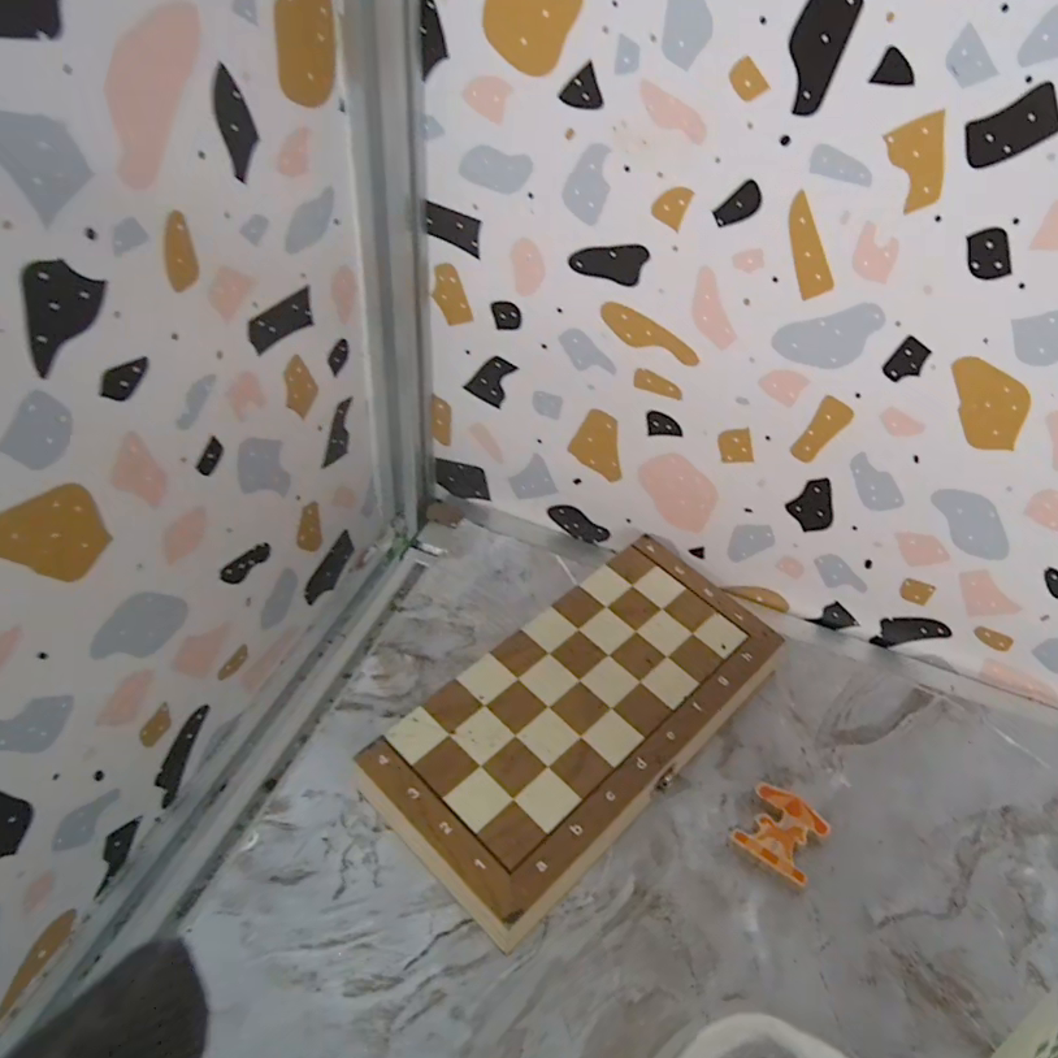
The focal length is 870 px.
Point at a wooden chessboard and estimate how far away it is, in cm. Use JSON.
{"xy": [512, 775], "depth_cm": 46.7}
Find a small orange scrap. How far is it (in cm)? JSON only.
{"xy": [798, 824], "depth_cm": 49.3}
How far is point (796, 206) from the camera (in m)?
0.472
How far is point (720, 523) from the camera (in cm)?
61.5
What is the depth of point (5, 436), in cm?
34.3
